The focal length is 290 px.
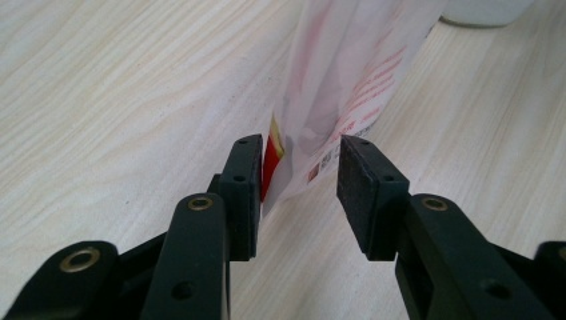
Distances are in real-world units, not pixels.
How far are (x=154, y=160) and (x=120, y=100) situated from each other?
4.7 cm

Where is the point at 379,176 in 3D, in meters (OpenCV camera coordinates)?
(0.027, 0.005, 0.080)

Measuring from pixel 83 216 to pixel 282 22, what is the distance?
0.174 meters

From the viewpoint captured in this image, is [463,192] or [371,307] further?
[463,192]

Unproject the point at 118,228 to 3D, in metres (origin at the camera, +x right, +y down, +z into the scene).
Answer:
(-0.082, 0.035, 0.144)

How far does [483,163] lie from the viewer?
17.4 cm

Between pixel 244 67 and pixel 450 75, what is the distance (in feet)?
0.466

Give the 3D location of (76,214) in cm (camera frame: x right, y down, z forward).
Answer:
(-10.4, 2.8, 14.6)

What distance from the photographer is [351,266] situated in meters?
0.145

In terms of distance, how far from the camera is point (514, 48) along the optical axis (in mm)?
214

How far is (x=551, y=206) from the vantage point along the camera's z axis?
0.166m

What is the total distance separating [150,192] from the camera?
0.152 metres

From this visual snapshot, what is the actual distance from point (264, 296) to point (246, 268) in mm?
16

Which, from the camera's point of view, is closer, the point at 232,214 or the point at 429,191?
the point at 232,214

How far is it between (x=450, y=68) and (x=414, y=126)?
60 mm

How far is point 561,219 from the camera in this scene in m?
0.163

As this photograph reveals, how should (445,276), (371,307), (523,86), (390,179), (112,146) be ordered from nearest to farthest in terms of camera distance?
(445,276)
(390,179)
(371,307)
(112,146)
(523,86)

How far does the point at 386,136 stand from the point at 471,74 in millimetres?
88

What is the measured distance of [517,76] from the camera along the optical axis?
0.203 meters

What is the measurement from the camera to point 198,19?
202mm

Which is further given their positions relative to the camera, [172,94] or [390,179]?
[172,94]

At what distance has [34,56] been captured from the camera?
0.181 meters

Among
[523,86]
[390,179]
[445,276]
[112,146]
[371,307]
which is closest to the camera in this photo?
[445,276]
